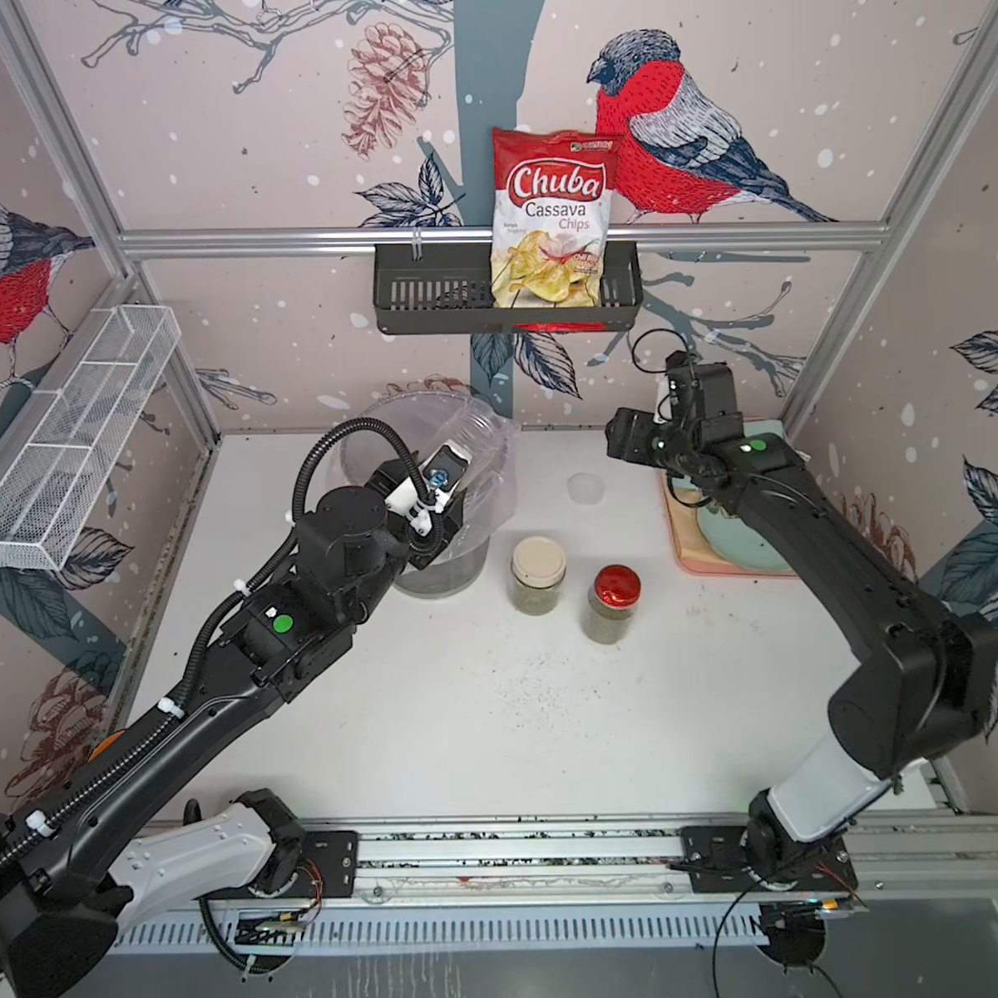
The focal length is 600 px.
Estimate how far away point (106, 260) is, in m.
0.95
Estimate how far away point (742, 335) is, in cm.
113.2
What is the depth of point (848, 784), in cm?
53.9
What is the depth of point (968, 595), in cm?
83.8
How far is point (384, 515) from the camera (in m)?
0.49
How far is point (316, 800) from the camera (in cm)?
80.9
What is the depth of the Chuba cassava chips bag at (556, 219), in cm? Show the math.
Endpoints: (556, 130), (556, 308)
True size ≈ 24.8 cm
Size in pixels = 308 - 130 = 178 px
Distance = focal length · true size / size in pixels = 600 · 24.8 / 178 = 83.6 cm
